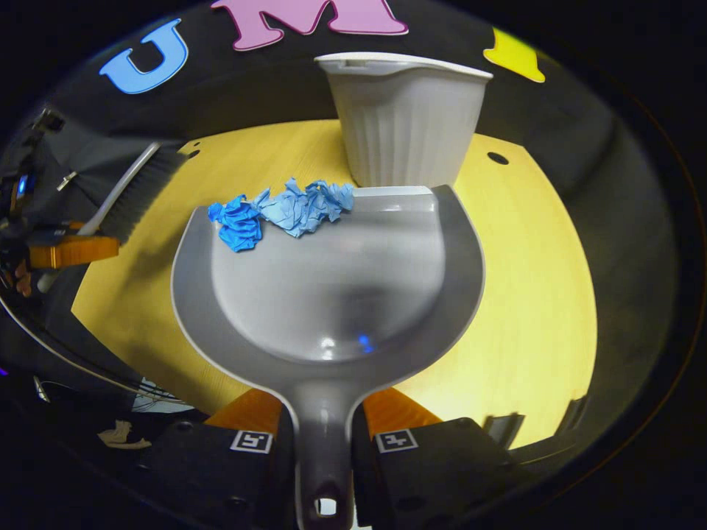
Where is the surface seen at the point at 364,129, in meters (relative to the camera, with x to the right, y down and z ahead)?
(0.013, -0.125, 0.163)

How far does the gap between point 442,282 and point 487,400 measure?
11.0 centimetres

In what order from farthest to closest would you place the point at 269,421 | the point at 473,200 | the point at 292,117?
the point at 292,117 → the point at 473,200 → the point at 269,421

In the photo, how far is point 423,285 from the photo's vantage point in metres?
0.147

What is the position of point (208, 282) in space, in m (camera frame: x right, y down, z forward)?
(-0.099, 0.013, 0.139)

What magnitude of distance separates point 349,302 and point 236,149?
37.8cm

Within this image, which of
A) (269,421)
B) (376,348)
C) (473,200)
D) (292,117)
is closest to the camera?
(269,421)

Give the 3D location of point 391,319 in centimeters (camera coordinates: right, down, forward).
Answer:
(2.4, 3.7, 13.8)

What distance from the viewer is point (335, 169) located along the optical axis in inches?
10.48

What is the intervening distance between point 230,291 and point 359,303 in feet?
0.284

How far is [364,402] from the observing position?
0.094 m

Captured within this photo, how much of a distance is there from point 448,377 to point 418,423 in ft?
0.264

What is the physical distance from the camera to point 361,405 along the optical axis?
0.091 meters

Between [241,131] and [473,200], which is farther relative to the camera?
[241,131]

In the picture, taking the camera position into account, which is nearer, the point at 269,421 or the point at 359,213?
the point at 269,421

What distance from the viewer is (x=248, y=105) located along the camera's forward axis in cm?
31.0

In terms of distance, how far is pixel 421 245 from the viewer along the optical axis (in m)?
0.158

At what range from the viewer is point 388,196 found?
16.5cm

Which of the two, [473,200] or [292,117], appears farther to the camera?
[292,117]

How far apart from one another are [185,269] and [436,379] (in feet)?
0.632

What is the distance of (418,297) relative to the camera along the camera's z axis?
0.144m

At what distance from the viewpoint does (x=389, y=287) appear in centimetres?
14.7

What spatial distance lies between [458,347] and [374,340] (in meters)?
0.070
